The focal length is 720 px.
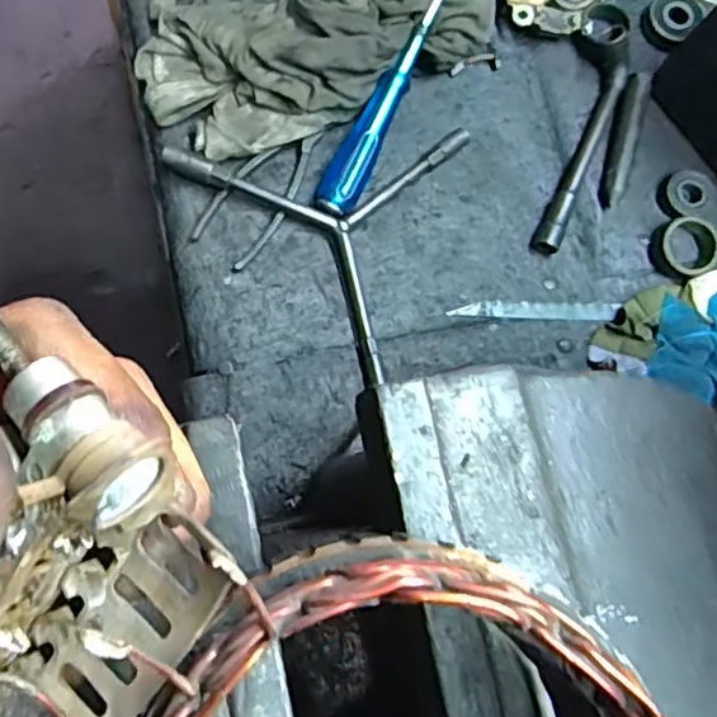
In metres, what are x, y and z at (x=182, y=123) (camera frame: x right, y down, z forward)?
(-0.130, -0.169, 0.500)

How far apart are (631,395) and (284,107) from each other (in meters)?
0.33

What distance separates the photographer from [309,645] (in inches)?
12.32

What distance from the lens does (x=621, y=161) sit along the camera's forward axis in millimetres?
540

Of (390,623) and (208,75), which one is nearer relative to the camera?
(390,623)

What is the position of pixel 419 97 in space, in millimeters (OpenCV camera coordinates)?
(40, -195, 544)

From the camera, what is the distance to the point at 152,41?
0.50m

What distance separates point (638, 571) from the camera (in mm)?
230

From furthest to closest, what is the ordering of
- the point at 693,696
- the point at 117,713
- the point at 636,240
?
the point at 636,240 → the point at 693,696 → the point at 117,713

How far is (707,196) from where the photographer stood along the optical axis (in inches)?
21.73

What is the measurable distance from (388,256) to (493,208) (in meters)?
0.09

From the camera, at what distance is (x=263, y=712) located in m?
0.19

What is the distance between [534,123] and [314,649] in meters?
0.41

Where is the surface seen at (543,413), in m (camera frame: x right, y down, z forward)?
(0.054, 0.016, 0.232)

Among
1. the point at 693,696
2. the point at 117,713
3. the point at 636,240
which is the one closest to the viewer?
the point at 117,713

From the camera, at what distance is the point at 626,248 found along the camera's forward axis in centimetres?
54.6

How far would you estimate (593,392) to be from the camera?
0.24 m

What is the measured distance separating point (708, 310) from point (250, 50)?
36.1cm

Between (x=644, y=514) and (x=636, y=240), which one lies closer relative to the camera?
(x=644, y=514)

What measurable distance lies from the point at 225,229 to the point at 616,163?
280mm

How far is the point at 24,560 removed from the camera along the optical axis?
117mm

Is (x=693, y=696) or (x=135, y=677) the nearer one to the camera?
(x=135, y=677)

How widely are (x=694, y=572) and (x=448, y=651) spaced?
8.7 cm
